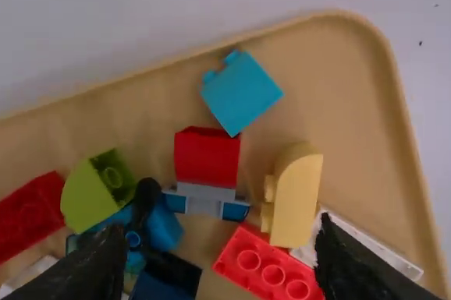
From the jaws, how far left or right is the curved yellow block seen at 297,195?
About 3.8 cm right.
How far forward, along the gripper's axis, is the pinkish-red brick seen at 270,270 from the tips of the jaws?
Estimated 5.1 cm.
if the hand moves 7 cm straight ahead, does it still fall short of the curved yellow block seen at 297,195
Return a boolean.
false
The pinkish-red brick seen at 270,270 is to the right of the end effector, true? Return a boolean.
true
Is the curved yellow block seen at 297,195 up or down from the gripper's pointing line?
It's down in the gripper's frame.
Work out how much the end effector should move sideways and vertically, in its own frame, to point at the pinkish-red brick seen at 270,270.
It's 3.0 cm right and 7.8 cm down in the gripper's frame.
